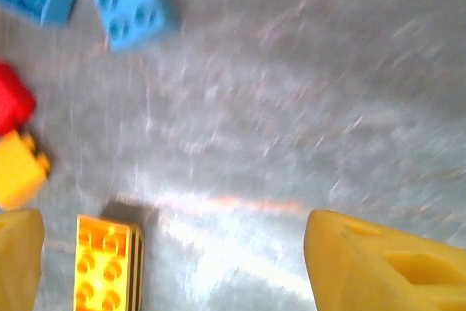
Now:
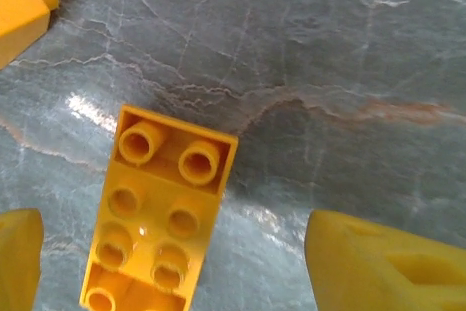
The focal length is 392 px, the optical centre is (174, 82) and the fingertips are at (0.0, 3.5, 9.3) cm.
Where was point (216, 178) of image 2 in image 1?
[123, 250]
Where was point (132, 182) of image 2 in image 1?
[84, 257]
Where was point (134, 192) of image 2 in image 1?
[84, 262]
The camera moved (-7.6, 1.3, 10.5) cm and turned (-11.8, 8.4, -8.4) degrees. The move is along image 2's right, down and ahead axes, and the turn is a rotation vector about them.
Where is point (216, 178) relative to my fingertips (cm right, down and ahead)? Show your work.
In image 1: (123, 250)
Lens distortion: small
Without the rotation = (123, 250) rotated by (11.8, -8.4, 8.4) degrees = (50, 152)
Parallax in x = 50 − 216 = -166 px
Pixels from centre = 50 − 174 = -124 px
Depth = (focal length × move right − pixels from centre × move ahead) / parallax = (392 × (-7.6) − (-124) × 10.5) / (-166) = (-2979.2 − (-1302)) / (-166) = -1677.2 / (-166) = 10.1 cm
Right of the camera = (x − centre x) × depth / focal length = (216 − 174) × 10.1 / 392 = 1.1 cm
Down from the camera = (y − centre y) × depth / focal length = (178 − 82) × 10.1 / 392 = 2.5 cm
Offset = (right, down, depth) − fingertips = (1.1, 2.5, 10.1) − (0.0, 3.5, 9.3) = (1.1, -1.0, 0.8) cm
Would the fingertips close on that exact spot? maybe
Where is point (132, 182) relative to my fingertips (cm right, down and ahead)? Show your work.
In image 1: (84, 257)
Lens distortion: small
Without the rotation = (84, 257) rotated by (11.8, -8.4, 8.4) degrees = (10, 155)
Parallax in x = 10 − 132 = -122 px
Pixels from centre = 10 − 174 = -164 px
Depth = (focal length × move right − pixels from centre × move ahead) / parallax = (392 × (-7.6) − (-164) × 10.5) / (-122) = (-2979.2 − (-1722)) / (-122) = -1257.2 / (-122) = 10.3 cm
Right of the camera = (x − centre x) × depth / focal length = (132 − 174) × 10.3 / 392 = -1.1 cm
Down from the camera = (y − centre y) × depth / focal length = (182 − 82) × 10.3 / 392 = 2.6 cm
Offset = (right, down, depth) − fingertips = (-1.1, 2.6, 10.3) − (0.0, 3.5, 9.3) = (-1.1, -0.9, 1.0) cm
Would the fingertips close on that exact spot? maybe
